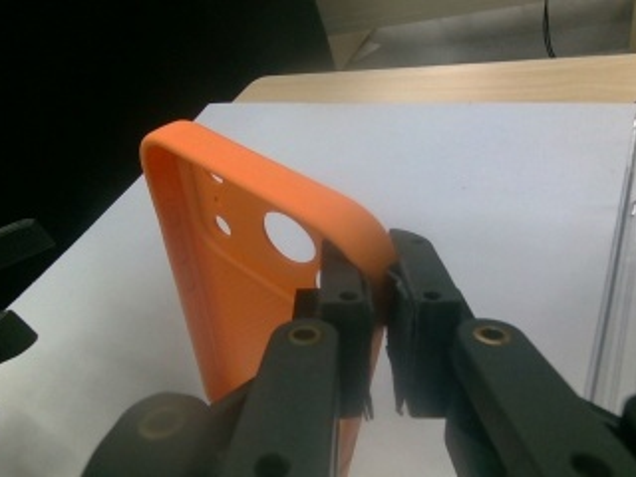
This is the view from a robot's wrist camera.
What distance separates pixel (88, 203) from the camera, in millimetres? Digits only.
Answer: 982
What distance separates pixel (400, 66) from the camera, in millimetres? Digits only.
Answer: 1881
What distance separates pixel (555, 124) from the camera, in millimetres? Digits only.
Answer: 345
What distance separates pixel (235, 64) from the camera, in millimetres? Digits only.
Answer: 1424
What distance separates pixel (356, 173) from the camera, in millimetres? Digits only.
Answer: 405
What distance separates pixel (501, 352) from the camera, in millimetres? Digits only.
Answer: 61
